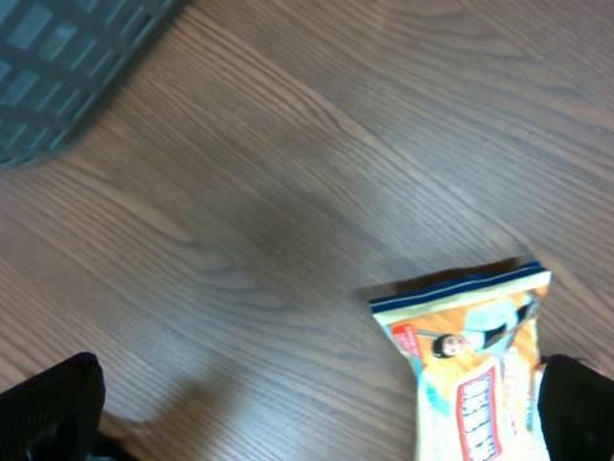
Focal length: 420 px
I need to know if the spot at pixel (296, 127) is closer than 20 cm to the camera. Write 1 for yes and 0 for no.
0
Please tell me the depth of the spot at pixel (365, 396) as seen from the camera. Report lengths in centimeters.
36.5 cm
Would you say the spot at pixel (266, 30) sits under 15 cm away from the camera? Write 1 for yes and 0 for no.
0
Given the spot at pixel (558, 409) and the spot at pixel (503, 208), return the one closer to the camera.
The spot at pixel (558, 409)
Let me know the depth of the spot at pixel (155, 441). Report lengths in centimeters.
38.4 cm
